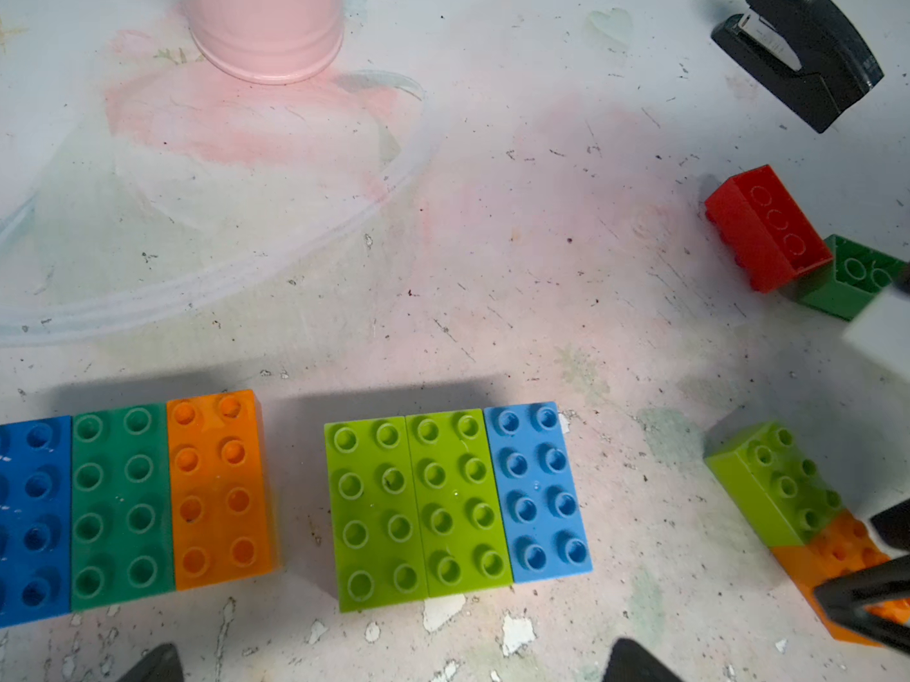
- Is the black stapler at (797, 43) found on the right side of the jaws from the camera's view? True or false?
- True
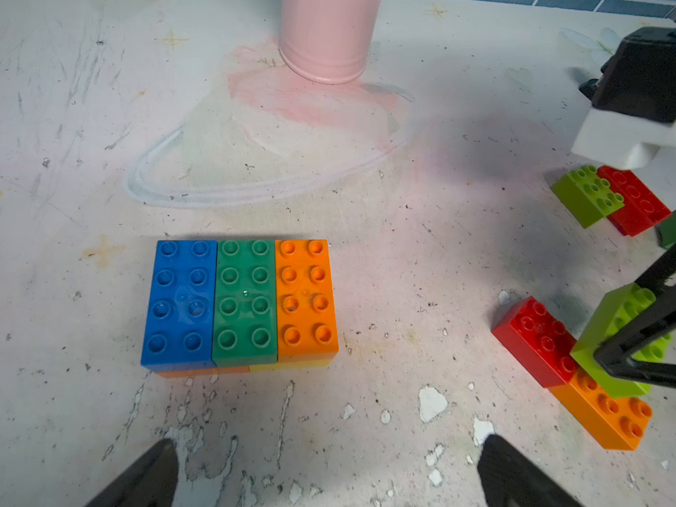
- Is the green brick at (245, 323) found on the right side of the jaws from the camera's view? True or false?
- False
